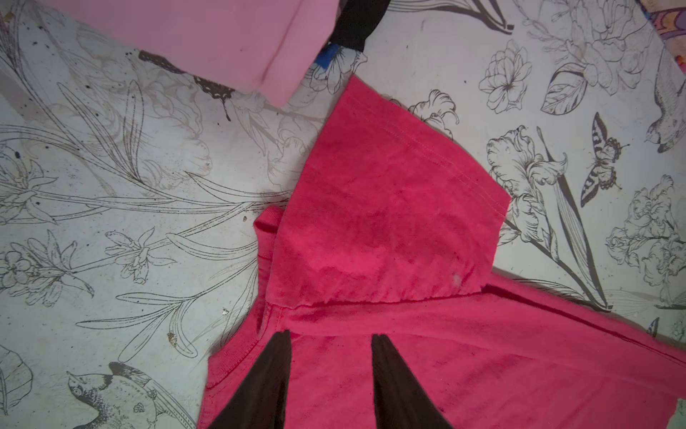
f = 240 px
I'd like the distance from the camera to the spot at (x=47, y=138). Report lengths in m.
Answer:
The spot at (x=47, y=138) has a depth from the camera of 0.154 m.
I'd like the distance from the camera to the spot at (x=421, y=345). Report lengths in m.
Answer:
The spot at (x=421, y=345) has a depth from the camera of 0.233 m.
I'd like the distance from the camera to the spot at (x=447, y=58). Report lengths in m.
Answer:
The spot at (x=447, y=58) has a depth from the camera of 0.212 m.
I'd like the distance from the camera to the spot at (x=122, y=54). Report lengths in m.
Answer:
The spot at (x=122, y=54) has a depth from the camera of 0.159 m.
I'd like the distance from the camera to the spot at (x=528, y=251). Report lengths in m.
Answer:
The spot at (x=528, y=251) has a depth from the camera of 0.256 m.
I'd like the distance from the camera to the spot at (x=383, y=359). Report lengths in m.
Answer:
The spot at (x=383, y=359) has a depth from the camera of 0.078 m.
